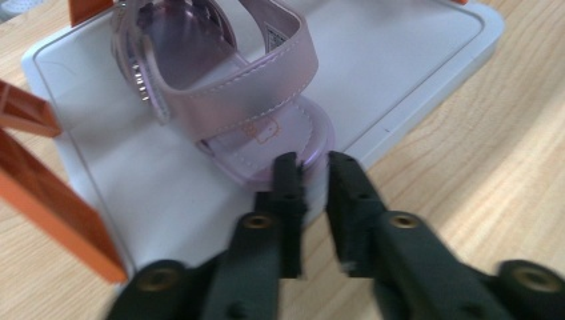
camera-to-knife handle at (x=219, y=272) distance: no knife handle in this image
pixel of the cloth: not in this picture
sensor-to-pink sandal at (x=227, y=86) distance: 3.3 inches
